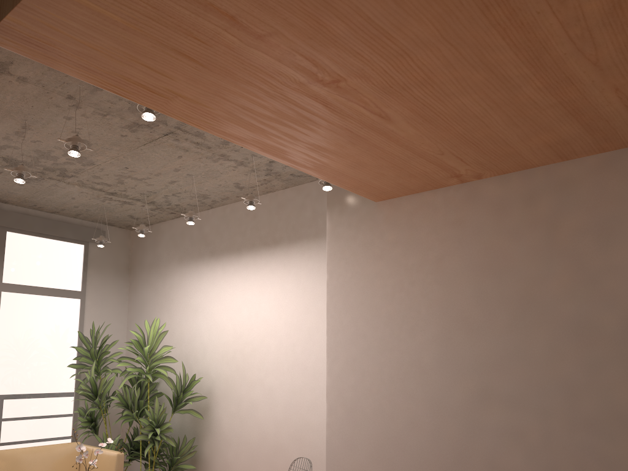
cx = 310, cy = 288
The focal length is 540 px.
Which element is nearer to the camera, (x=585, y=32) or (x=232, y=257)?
(x=585, y=32)

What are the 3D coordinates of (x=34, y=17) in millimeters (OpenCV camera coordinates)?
(-937, -922, 1843)

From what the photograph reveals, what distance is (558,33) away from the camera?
191 centimetres

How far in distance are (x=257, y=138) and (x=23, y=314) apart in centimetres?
465

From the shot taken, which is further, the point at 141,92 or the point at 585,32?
the point at 141,92

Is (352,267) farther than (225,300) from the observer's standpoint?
No

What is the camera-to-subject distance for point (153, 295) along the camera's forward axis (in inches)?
271

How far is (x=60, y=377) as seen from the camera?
6468mm

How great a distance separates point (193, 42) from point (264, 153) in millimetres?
1076

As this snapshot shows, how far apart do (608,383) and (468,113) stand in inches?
62.4

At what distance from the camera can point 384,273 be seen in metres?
3.81

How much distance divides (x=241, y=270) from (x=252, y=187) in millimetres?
910

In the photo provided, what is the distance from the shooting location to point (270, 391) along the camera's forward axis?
5373mm

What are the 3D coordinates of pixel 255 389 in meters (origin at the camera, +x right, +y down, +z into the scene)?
(-0.56, 1.03, 5.52)

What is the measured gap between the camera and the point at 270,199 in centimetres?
568

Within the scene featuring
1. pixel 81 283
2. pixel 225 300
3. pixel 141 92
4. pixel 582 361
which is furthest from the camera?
pixel 81 283

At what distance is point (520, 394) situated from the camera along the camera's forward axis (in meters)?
3.12

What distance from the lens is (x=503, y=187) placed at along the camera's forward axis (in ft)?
10.9

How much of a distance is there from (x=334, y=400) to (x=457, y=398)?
0.97m

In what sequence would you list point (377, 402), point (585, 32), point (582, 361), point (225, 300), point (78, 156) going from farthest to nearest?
point (225, 300) → point (377, 402) → point (78, 156) → point (582, 361) → point (585, 32)

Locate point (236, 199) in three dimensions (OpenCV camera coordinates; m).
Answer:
(-0.81, -0.97, 5.93)

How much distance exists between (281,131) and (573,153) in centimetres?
161

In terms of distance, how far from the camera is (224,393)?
582 centimetres
